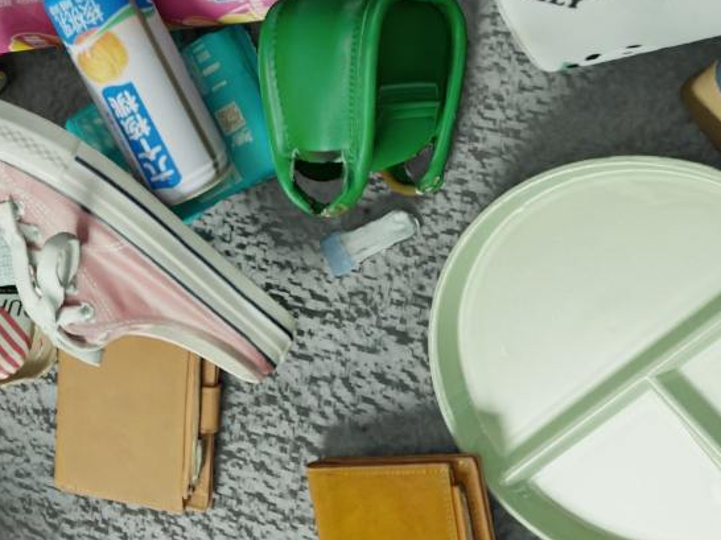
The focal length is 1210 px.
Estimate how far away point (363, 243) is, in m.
0.69
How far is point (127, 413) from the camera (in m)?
0.73
